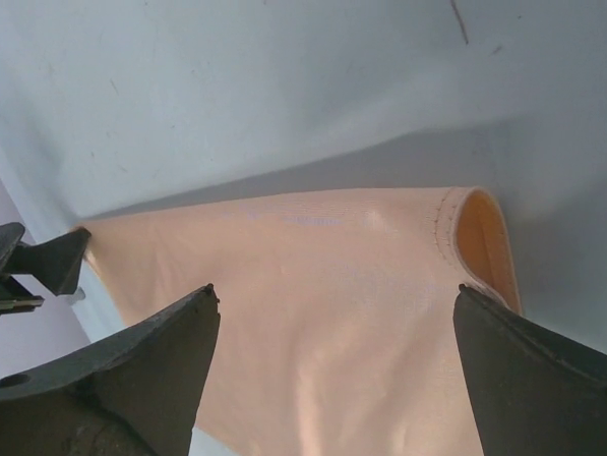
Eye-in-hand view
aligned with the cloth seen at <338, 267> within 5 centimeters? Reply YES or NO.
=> YES
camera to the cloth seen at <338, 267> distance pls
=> 19.5 centimeters
